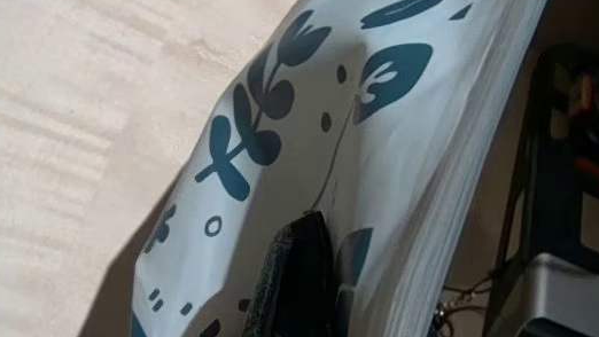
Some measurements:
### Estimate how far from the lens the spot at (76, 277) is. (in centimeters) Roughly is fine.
23 centimeters

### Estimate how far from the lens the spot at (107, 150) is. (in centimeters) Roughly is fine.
26 centimeters

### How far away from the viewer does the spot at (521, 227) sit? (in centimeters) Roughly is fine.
57 centimeters

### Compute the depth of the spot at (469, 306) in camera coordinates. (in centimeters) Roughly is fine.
59 centimeters

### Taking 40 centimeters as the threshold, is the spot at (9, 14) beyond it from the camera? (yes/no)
No

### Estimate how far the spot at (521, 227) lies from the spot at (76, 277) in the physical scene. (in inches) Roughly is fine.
16 inches

